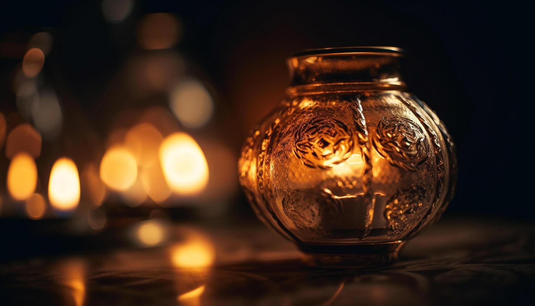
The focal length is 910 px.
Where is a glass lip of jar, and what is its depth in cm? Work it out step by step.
Location: (352, 51)
Edge pixels: (291, 54), (403, 50)
Apparent span = sqrt((403 - 291)^2 + (54 - 50)^2) = 112 px
Real span: about 5.1 cm
Depth = focal length * real span / apparent span = 910 * 5.1 / 112 = 41.4 cm
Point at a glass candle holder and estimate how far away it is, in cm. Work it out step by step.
Location: (349, 159)
Edge pixels: (347, 48), (349, 267)
Apparent span = sqrt((349 - 347)^2 + (267 - 48)^2) = 219 px
Real span: about 9.9 cm
Depth = focal length * real span / apparent span = 910 * 9.9 / 219 = 41.1 cm
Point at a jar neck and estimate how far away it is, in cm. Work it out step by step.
Location: (345, 70)
Edge pixels: (289, 73), (398, 67)
Apparent span = sqrt((398 - 289)^2 + (73 - 67)^2) = 109 px
Real span: about 5.0 cm
Depth = focal length * real span / apparent span = 910 * 5.0 / 109 = 41.7 cm
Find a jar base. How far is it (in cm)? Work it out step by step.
Location: (351, 254)
Edge pixels: (303, 256), (399, 252)
Apparent span = sqrt((399 - 303)^2 + (256 - 252)^2) = 96 px
Real span: about 4.5 cm
Depth = focal length * real span / apparent span = 910 * 4.5 / 96 = 42.7 cm
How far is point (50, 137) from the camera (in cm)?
57.5
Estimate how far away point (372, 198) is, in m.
0.403
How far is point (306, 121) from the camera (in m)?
0.415
